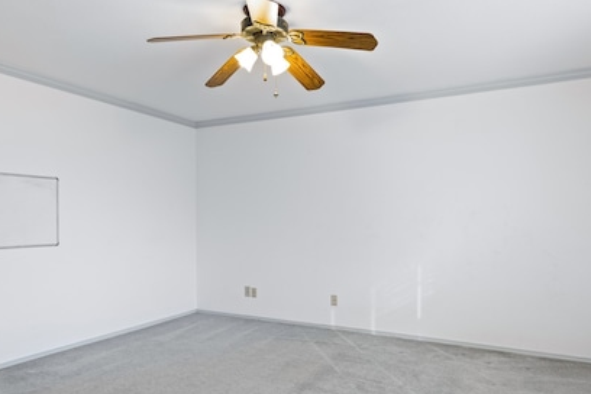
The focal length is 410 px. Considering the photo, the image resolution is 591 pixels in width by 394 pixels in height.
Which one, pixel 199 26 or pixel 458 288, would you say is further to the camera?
pixel 458 288

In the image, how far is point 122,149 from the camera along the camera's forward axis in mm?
4348

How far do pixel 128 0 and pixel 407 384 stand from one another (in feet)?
10.0

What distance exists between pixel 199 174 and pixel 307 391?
3.27 meters

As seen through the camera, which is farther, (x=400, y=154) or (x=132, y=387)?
(x=400, y=154)

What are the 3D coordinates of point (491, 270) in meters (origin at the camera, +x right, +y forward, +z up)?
(1.81, 3.67, -0.68)

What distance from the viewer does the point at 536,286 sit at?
348 cm

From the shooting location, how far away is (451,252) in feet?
12.6

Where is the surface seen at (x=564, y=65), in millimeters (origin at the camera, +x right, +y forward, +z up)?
(2178, 3316, 1051)

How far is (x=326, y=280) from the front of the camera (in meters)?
4.41

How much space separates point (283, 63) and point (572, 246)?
2881 mm

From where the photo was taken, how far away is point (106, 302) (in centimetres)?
409

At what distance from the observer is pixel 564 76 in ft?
11.4

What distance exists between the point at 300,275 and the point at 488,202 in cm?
210

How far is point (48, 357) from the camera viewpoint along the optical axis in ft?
11.5

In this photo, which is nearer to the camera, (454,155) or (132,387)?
(132,387)

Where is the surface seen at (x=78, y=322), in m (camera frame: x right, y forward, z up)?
(-2.04, 3.83, -1.19)

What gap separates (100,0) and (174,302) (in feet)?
11.3

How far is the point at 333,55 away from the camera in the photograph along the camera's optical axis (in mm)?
3095

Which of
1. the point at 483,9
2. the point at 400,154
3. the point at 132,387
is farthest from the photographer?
the point at 400,154

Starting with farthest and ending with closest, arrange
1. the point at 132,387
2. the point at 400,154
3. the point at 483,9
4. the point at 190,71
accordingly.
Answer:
the point at 400,154 → the point at 190,71 → the point at 132,387 → the point at 483,9

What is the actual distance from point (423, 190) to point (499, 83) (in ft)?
3.78

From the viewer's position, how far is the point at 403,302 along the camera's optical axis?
4.01 m
